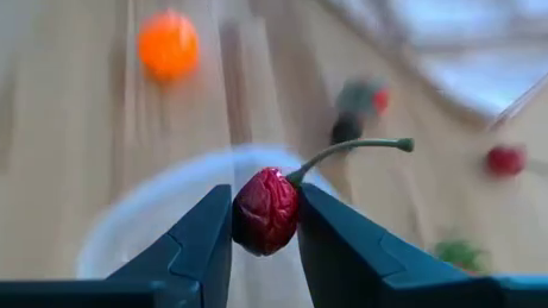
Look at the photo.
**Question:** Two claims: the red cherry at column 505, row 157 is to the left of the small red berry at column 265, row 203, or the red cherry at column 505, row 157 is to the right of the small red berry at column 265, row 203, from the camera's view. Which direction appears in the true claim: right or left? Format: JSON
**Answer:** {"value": "right"}

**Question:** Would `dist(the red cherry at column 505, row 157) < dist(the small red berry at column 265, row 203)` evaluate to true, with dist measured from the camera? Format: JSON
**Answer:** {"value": "no"}

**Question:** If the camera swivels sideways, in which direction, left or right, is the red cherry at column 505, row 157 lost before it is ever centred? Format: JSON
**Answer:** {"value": "left"}

